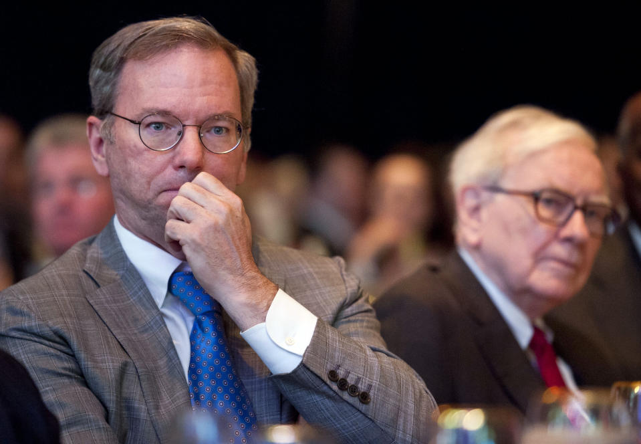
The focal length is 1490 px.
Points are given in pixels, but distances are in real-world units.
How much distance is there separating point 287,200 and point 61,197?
218 inches

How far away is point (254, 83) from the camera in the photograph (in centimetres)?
380

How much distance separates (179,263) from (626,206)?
3474mm

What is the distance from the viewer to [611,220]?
4.92m

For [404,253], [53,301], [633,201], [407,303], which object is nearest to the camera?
[53,301]

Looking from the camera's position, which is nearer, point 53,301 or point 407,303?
point 53,301

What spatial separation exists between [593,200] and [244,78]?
55.9 inches

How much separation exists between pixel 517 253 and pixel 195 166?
1.54m

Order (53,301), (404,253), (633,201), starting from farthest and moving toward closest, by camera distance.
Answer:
(404,253), (633,201), (53,301)

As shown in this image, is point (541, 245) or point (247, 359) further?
point (541, 245)

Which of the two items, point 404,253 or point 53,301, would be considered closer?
point 53,301

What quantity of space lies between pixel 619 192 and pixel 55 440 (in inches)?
187

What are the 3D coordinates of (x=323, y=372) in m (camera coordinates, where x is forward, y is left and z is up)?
(3.01, -0.01, -0.30)

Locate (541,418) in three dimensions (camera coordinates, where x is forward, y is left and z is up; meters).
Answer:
(2.21, -0.33, -0.29)

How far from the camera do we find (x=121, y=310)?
3.20 metres

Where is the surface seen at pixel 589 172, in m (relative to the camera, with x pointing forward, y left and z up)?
(4.61, -0.83, 0.15)

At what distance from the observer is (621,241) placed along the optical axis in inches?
246

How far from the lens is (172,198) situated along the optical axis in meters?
3.25

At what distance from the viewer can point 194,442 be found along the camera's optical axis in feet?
5.91

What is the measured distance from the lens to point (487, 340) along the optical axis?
4.39m

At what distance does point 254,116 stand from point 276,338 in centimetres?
1107

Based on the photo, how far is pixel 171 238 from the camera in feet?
10.1

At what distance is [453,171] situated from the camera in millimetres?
5070
